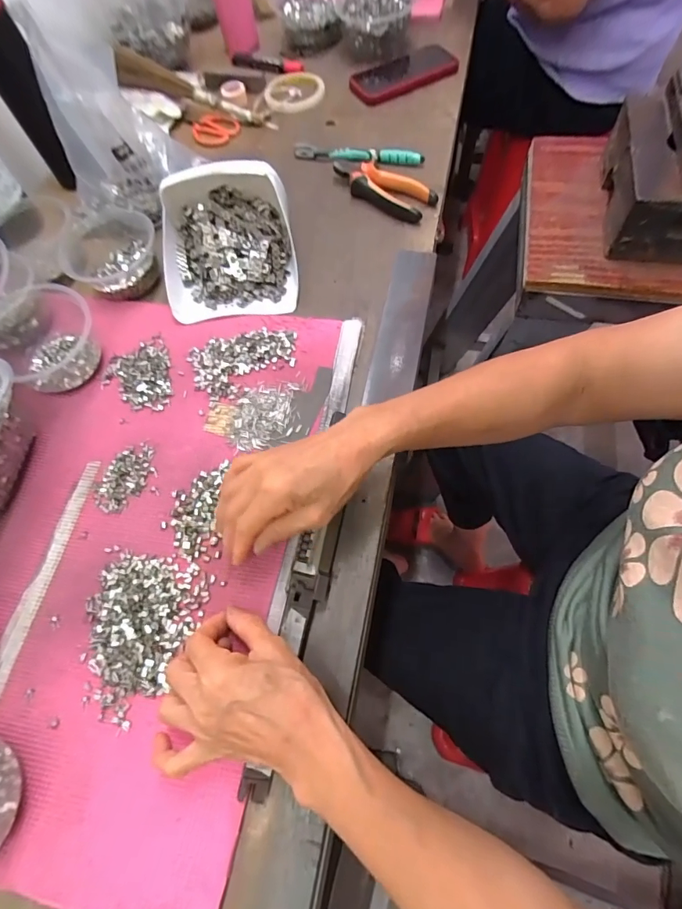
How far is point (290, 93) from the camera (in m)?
0.714
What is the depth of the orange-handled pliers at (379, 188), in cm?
58.5
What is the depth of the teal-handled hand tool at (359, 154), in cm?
61.3
